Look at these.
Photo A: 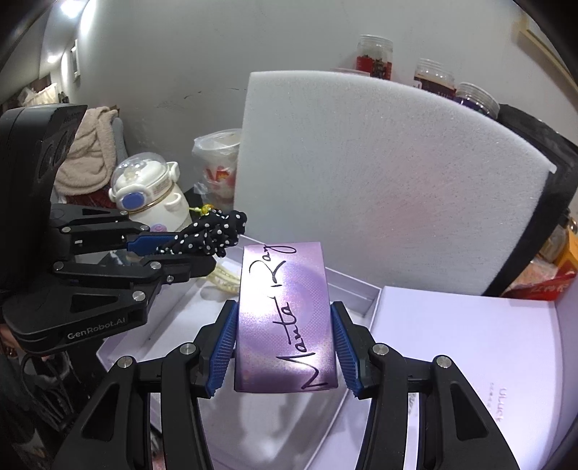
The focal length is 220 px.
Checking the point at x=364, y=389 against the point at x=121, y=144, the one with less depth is the point at x=364, y=389.
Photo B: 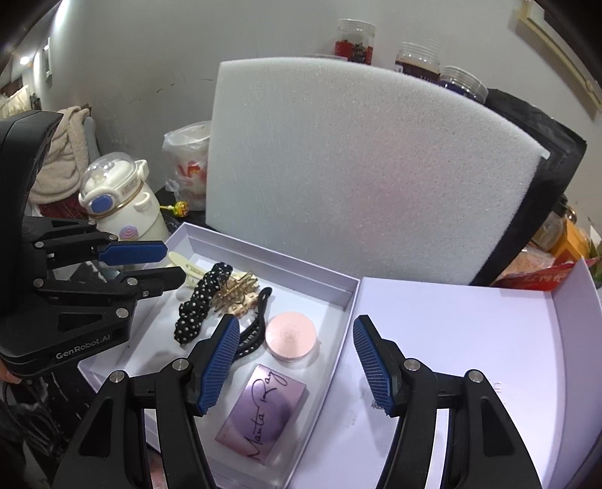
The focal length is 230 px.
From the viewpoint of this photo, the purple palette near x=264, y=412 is 17.0 centimeters away.
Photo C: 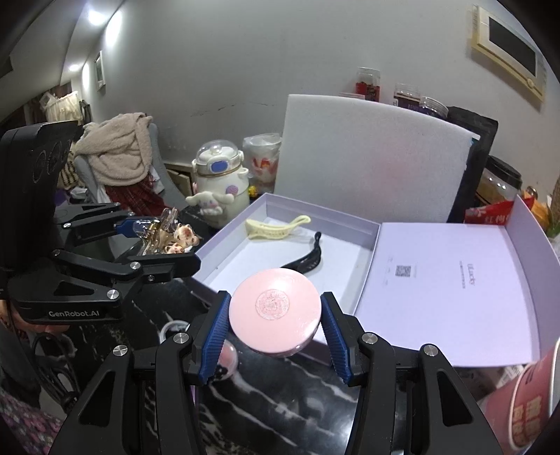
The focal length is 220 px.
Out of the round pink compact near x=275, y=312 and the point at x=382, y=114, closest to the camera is the round pink compact near x=275, y=312.
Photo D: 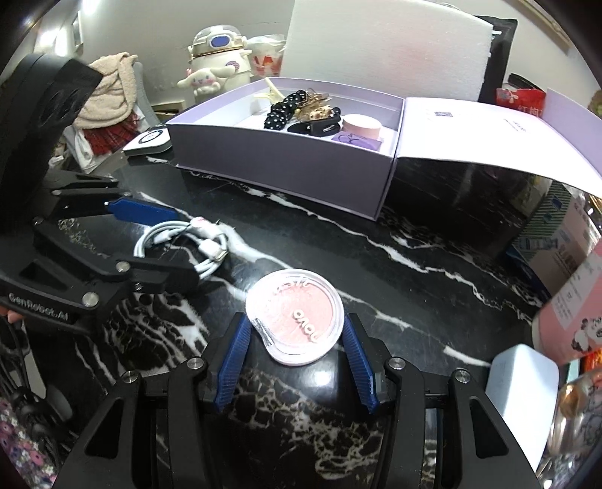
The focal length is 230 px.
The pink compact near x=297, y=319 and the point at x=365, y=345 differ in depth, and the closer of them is the point at x=365, y=345.
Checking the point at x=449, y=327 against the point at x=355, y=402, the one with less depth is the point at x=355, y=402.
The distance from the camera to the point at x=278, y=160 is 17.0 centimeters.
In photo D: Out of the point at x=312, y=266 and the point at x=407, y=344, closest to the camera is the point at x=407, y=344.
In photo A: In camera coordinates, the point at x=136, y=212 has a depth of 20.7 centimeters.
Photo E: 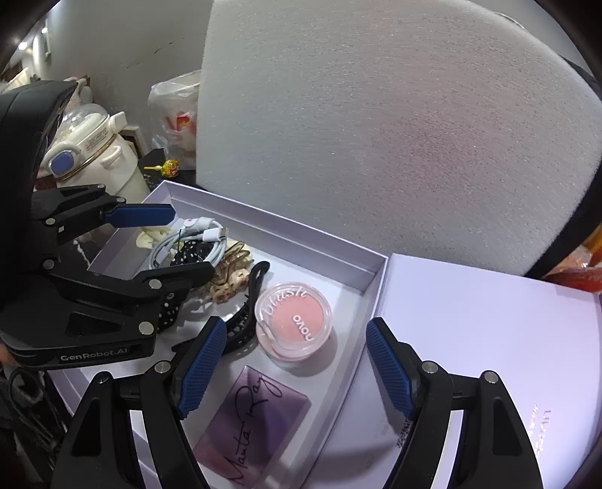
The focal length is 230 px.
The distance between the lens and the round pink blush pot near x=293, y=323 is 16.0 centimeters.
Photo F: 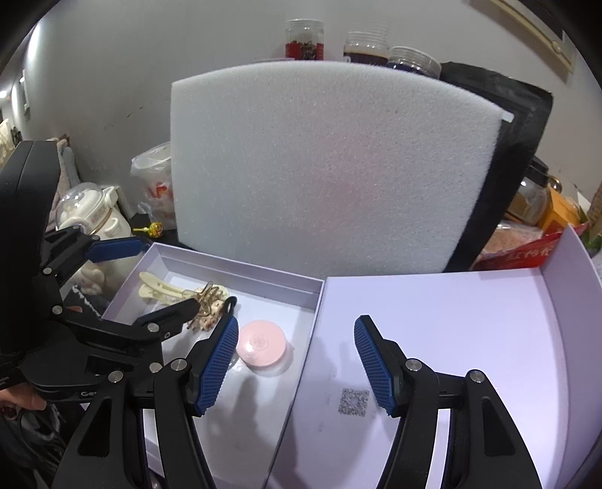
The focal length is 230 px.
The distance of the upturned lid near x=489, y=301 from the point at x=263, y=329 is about 20.8 centimeters.
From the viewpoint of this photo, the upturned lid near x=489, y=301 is 13.5 centimeters away.
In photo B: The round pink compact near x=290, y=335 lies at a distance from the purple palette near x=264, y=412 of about 7.9 centimeters.
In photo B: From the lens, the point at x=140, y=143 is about 61.9 centimeters away.
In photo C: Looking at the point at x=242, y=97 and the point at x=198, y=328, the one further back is the point at x=242, y=97.
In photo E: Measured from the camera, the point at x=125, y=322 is 7.6 centimeters away.
